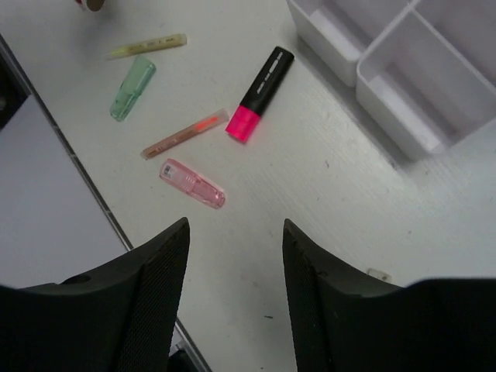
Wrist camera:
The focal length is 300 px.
lateral correction for the marker at pixel 260,93 - right
gripper approach distance the marker at pixel 260,93 - 19.8 centimeters
the organiser at pixel 387,70 offset left or right of the gripper - 13.8 centimeters right
fingers to the organiser at pixel 387,70 forward along the gripper's pointing direction - 19.0 centimeters
